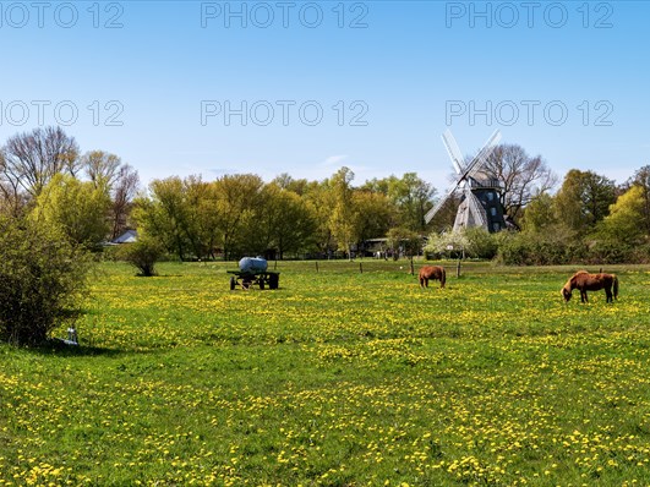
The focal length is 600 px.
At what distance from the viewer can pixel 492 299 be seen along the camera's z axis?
36.3 metres

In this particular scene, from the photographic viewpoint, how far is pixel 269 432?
40.5 ft

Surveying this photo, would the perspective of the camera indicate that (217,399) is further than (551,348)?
No

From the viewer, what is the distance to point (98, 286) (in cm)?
4937

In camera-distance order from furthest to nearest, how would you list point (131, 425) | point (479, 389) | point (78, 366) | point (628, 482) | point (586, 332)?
point (586, 332), point (78, 366), point (479, 389), point (131, 425), point (628, 482)

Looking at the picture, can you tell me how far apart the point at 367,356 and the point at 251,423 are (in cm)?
756

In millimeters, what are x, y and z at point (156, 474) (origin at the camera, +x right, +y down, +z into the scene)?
(-2823, 3857, 10081)

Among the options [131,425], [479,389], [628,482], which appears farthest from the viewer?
[479,389]

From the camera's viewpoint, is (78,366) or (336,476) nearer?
(336,476)

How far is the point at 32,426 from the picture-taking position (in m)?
12.4

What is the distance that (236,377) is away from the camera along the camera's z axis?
56.6 feet

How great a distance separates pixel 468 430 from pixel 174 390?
7.70 meters

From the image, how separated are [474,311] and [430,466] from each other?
21.3 m

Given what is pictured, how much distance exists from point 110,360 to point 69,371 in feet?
6.57

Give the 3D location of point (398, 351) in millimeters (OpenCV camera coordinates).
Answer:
(2481, 3662, 20440)

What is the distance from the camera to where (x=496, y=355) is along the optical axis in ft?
64.6

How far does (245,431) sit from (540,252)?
2725 inches

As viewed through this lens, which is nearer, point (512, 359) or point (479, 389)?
point (479, 389)

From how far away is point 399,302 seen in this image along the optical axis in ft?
115

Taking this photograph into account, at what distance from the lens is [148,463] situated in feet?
34.9

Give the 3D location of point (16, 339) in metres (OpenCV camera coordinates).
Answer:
(-10.84, 3.38, 21.16)

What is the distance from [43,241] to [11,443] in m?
12.3

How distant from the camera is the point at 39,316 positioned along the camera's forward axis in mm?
21459
